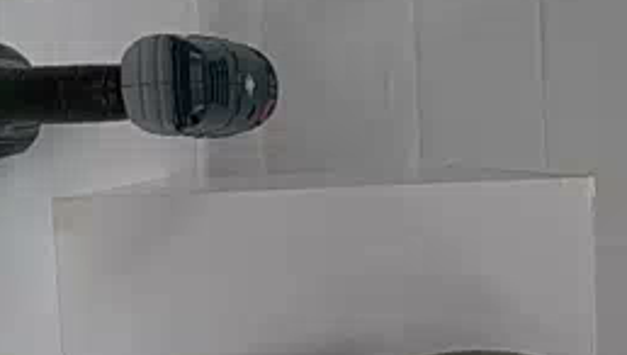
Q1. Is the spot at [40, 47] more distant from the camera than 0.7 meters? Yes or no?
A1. No

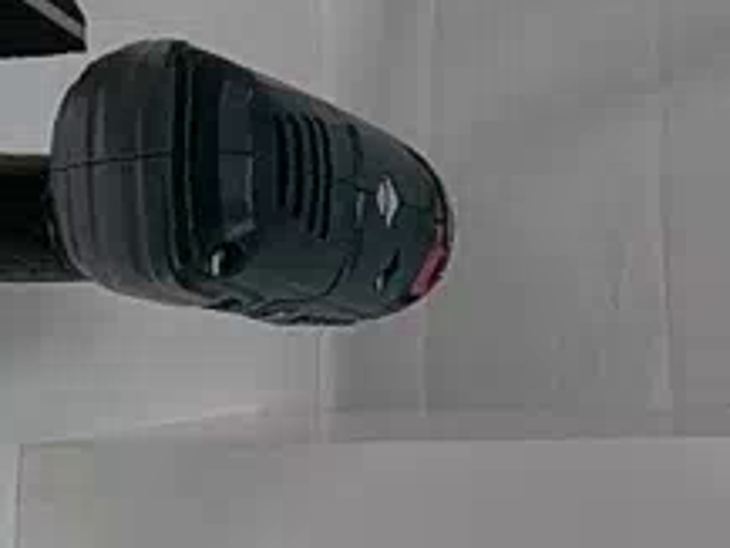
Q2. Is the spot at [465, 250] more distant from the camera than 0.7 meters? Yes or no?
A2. Yes

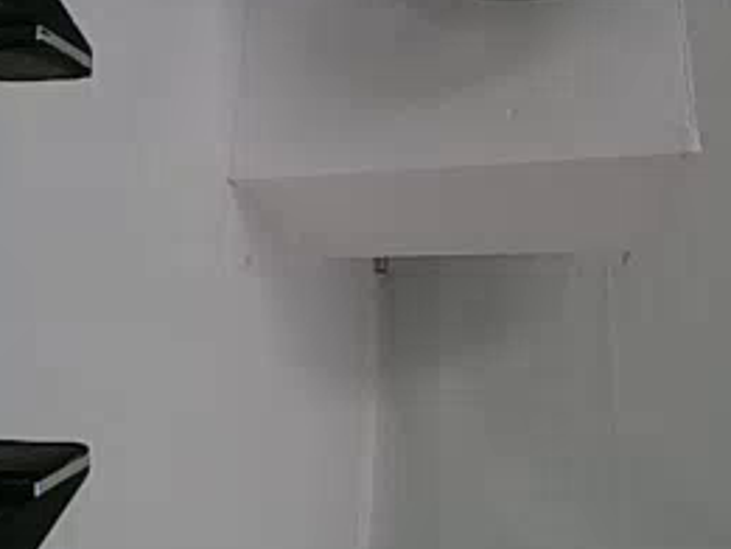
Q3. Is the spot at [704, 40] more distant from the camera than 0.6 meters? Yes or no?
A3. Yes

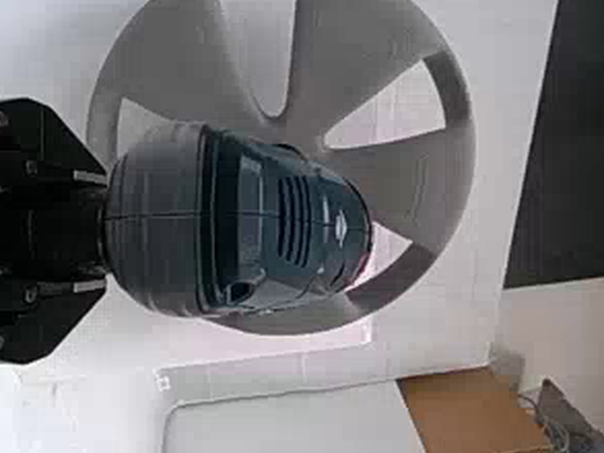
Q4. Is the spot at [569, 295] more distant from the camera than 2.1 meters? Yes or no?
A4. No

